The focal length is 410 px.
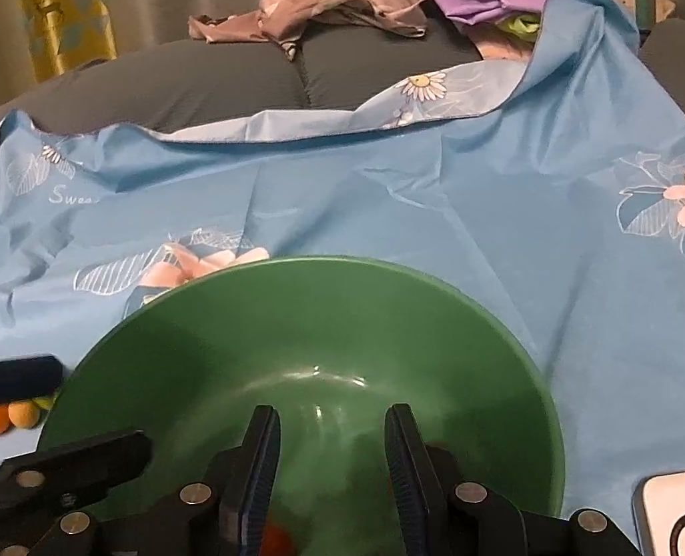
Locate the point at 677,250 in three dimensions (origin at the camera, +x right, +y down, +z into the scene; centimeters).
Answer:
(37.3, -4.0, 34.6)

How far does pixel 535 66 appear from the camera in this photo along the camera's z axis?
44.7 cm

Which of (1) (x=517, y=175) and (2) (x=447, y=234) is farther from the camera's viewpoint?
(1) (x=517, y=175)

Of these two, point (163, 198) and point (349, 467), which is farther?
point (163, 198)

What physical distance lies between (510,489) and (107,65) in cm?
76.4

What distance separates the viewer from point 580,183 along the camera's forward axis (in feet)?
1.509

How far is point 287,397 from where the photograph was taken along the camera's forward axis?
0.743 ft

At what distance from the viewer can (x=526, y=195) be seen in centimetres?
44.9

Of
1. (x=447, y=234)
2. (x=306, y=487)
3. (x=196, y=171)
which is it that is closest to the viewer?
(x=306, y=487)

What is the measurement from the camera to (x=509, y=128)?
49.9 cm

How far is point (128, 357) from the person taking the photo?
185 millimetres

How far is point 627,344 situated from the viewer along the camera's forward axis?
258mm

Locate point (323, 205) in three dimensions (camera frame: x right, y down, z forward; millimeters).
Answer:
(-19, -73, 412)

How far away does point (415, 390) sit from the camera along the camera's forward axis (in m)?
0.212

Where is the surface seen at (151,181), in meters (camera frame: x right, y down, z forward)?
(-0.280, -0.146, 0.549)

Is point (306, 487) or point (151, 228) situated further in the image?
point (151, 228)

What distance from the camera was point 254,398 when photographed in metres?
0.226

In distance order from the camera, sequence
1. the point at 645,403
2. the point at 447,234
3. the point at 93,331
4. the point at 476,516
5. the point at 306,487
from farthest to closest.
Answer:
the point at 447,234, the point at 93,331, the point at 645,403, the point at 306,487, the point at 476,516

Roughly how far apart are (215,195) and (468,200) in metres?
0.297

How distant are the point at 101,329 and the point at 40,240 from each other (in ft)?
0.697

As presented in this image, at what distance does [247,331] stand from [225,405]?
45mm

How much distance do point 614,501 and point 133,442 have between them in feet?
0.767

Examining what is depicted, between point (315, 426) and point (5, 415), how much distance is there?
0.232 m
